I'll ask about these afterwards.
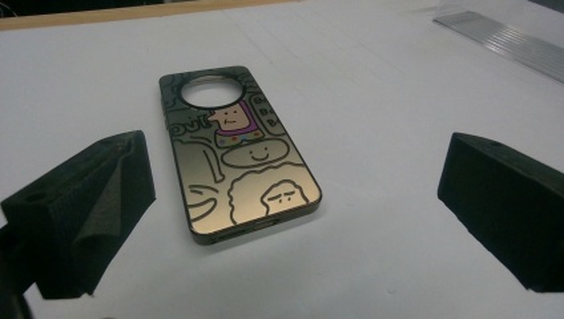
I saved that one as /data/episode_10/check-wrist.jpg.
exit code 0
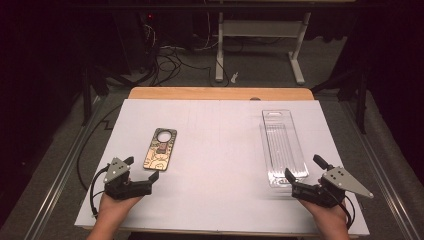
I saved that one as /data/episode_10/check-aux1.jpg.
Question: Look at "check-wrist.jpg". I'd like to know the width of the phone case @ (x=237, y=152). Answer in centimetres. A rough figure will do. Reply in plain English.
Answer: Roughly 8 cm.

